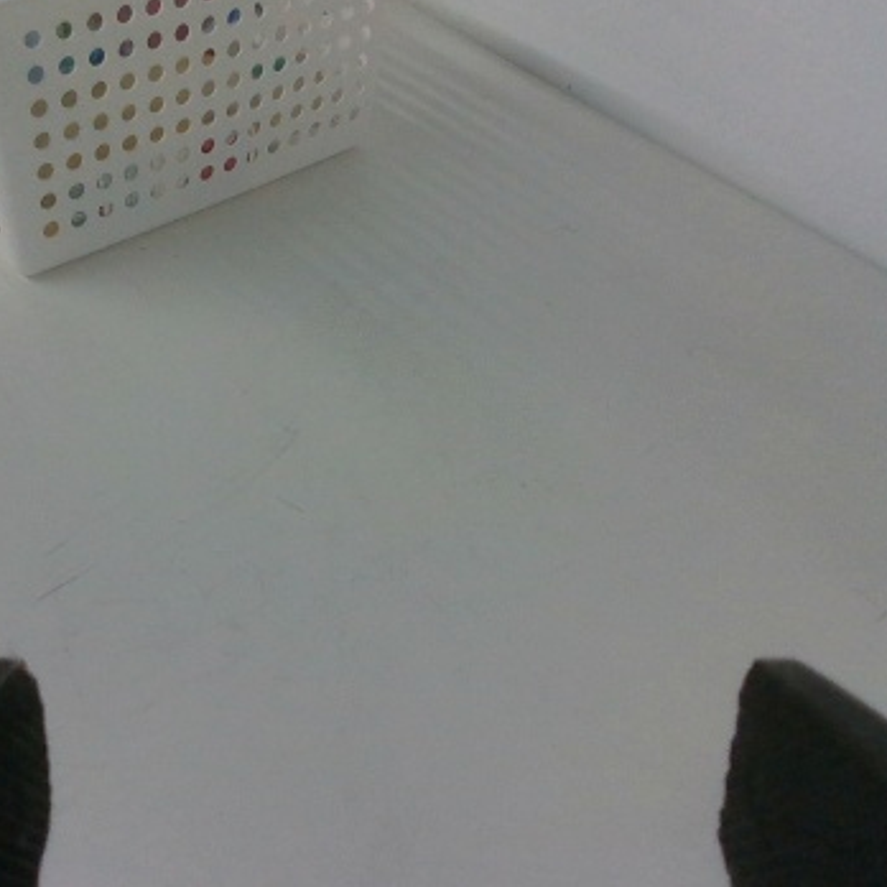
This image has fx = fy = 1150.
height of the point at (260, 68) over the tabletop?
0.080 m.
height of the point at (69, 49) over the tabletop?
0.124 m.
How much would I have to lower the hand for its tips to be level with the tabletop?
0.246 m.
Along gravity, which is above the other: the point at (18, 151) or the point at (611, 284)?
The point at (18, 151).
